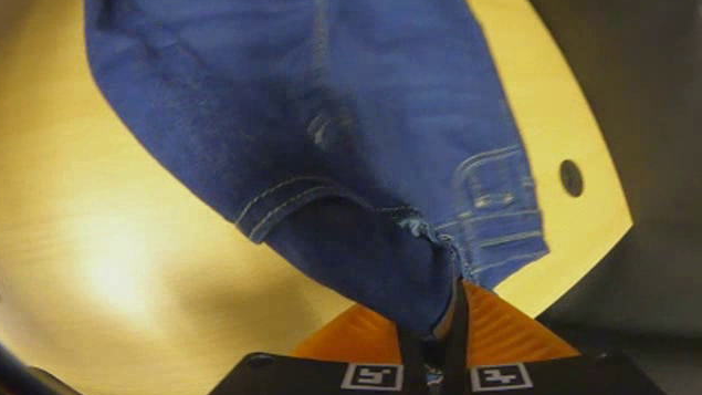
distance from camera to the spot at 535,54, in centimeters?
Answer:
38.8 centimeters
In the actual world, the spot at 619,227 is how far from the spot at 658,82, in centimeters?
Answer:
25.8 centimeters
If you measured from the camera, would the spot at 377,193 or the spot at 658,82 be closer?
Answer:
the spot at 377,193
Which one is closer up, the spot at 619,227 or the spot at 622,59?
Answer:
the spot at 622,59
